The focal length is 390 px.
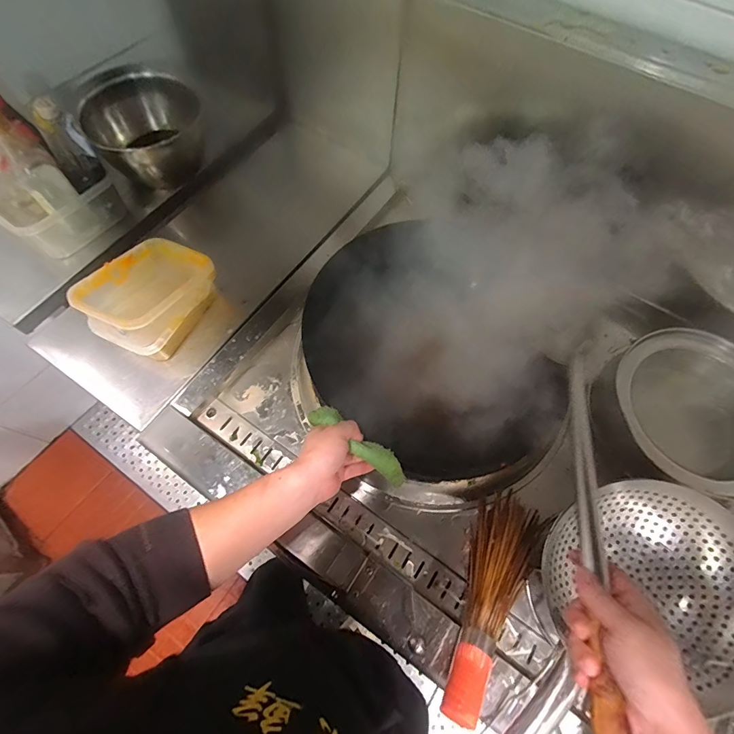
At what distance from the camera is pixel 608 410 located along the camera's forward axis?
0.785 metres

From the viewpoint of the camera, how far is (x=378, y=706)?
47.4 centimetres

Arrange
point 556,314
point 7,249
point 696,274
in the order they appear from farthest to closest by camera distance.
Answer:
point 7,249 → point 696,274 → point 556,314

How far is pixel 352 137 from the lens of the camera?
1.001 metres

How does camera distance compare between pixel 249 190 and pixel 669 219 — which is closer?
pixel 669 219

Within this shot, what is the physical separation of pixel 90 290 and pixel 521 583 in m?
0.836

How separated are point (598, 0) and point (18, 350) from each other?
4.959 ft

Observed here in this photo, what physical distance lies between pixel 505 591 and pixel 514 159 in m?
0.618

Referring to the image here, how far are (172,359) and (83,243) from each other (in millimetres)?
342

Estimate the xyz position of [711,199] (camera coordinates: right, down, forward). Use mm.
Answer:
(520, -253, 585)

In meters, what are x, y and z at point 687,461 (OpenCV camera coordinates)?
(0.634, 0.188, 0.767)

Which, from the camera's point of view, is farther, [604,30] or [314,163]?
[314,163]

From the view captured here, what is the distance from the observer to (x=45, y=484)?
1.389 meters

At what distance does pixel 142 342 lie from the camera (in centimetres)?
64.7

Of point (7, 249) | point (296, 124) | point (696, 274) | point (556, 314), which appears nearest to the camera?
point (556, 314)

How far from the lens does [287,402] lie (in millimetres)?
747

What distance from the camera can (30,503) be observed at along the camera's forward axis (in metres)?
1.374

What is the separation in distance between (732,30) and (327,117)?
2.581 ft

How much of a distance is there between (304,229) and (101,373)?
0.576m

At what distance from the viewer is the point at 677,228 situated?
65.0 centimetres

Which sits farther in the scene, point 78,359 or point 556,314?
point 78,359

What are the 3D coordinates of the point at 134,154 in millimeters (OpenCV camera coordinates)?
(-481, -441, 803)

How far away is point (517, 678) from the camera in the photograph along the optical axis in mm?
534
